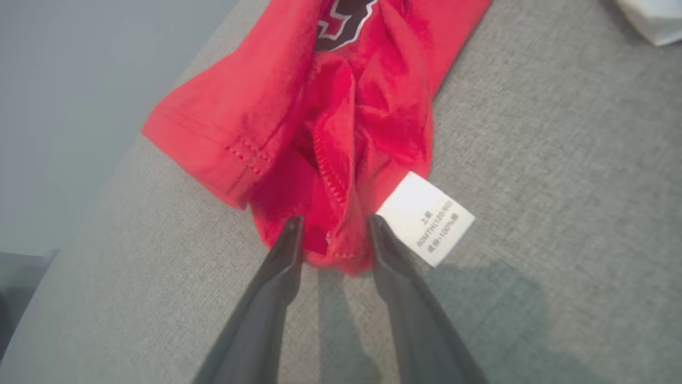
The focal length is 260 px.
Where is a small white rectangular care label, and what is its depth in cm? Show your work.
Location: (429, 222)
Opposite edges: (392, 192), (455, 243)
Size in the image = sqrt((455 - 392)**2 + (243 - 192)**2) = 81 px
Actual size ~ 3.1 cm
Distance from the camera = focal length * actual size / size in the image = 260 * 3.1 / 81 = 10.0 cm
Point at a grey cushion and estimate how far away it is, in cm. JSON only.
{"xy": [555, 283], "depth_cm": 8.8}
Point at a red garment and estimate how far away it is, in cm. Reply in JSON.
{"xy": [270, 113], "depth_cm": 9.5}
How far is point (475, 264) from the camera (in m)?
0.10
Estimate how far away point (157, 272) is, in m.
0.16
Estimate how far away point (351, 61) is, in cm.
12.9
